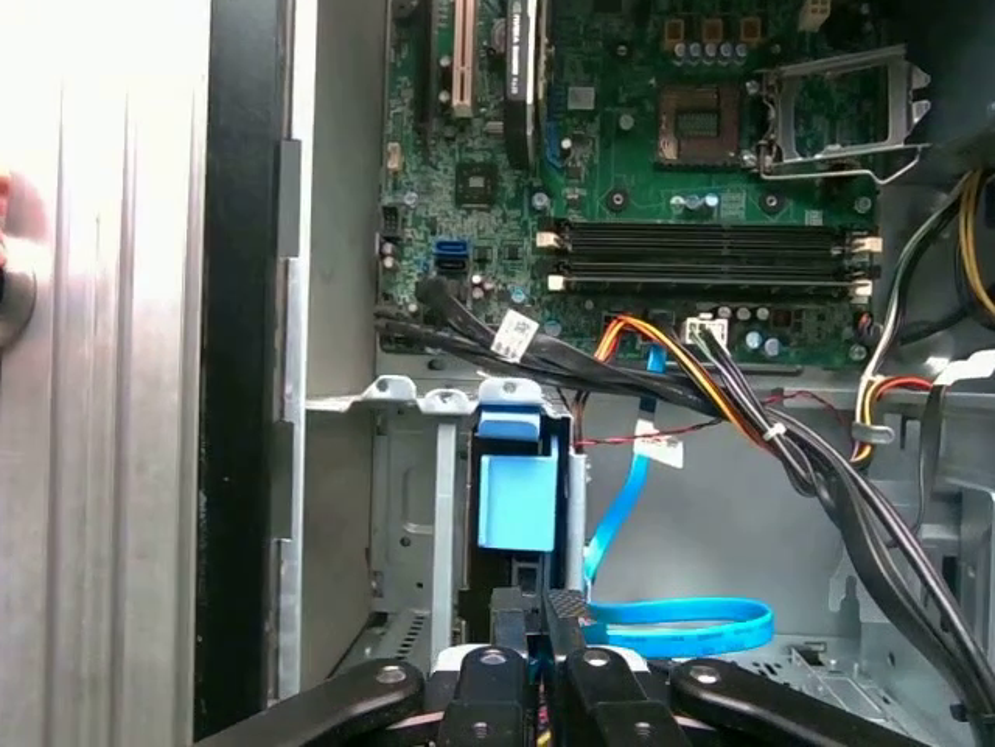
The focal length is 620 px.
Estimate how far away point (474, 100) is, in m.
0.31
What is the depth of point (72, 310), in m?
0.35
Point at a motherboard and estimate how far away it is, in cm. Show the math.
Pixel: (664, 162)
Edge pixels: (384, 161), (879, 187)
Size in pixels = sqrt((879 - 384)**2 + (187 - 161)**2) = 496 px
Actual size ~ 24.4 cm
Distance = focal length * actual size / size in pixels = 620 * 24.4 / 496 = 30.5 cm
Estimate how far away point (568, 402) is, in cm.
26.4
